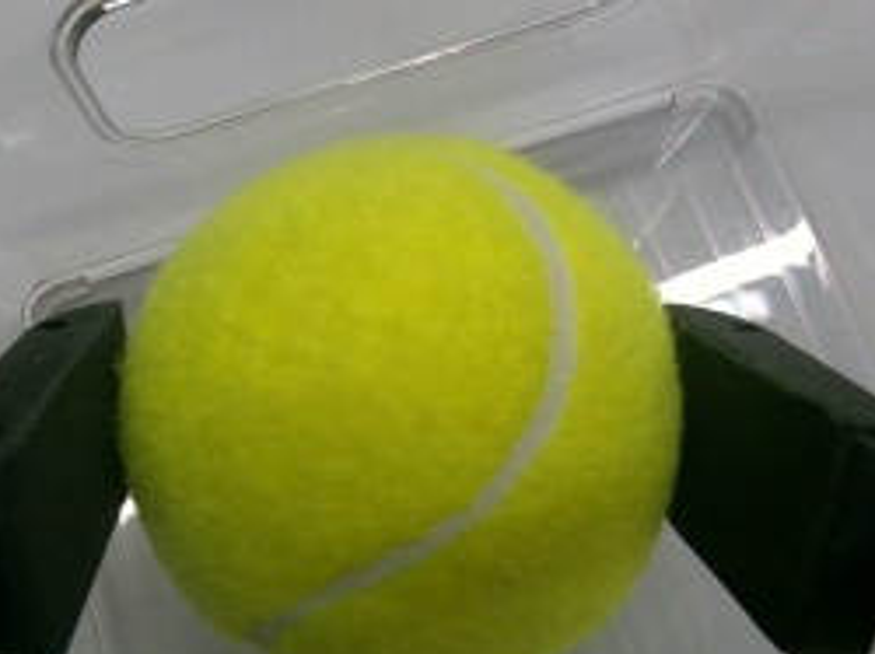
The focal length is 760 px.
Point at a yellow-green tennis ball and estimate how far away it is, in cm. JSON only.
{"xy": [404, 386], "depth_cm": 7.8}
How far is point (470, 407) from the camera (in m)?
0.078
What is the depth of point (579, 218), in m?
0.089
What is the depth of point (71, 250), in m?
0.151
